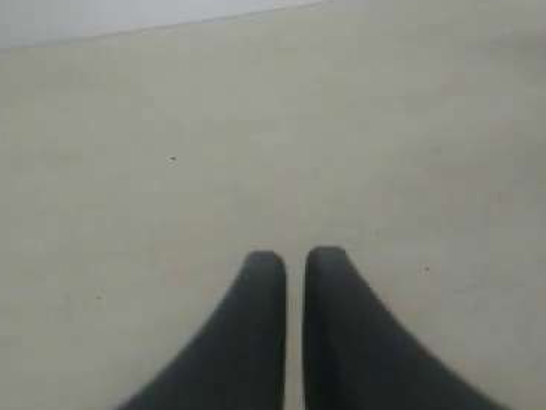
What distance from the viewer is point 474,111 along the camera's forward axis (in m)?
0.509

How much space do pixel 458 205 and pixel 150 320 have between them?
0.184 m

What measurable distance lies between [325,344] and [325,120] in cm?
43.9

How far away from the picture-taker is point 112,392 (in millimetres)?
345

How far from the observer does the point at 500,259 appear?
1.271 ft

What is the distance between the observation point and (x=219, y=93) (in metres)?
0.566

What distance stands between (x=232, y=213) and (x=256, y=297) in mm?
345

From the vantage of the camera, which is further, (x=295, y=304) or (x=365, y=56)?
(x=365, y=56)

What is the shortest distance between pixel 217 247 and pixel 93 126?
0.595 feet

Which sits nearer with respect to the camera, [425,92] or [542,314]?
[542,314]

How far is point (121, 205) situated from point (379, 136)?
17.5 centimetres

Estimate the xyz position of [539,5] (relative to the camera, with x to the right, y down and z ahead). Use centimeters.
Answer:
(23.9, -17.9, 64.4)

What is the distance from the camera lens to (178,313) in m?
0.380

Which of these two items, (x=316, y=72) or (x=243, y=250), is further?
(x=316, y=72)

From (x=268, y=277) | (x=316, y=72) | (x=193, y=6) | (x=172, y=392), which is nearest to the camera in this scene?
(x=172, y=392)

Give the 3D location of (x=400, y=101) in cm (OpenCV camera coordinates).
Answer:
(9.3, -7.6, 53.1)

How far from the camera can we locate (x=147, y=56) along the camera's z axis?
0.636 m

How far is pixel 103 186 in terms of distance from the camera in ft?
1.575

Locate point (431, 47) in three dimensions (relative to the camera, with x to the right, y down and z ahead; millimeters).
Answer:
(132, -131, 598)

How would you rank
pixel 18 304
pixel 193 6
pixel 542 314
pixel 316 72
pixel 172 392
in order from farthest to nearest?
1. pixel 193 6
2. pixel 316 72
3. pixel 18 304
4. pixel 542 314
5. pixel 172 392

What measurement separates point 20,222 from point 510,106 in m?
0.333

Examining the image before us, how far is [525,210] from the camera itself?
417 mm

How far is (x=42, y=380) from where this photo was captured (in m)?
0.355
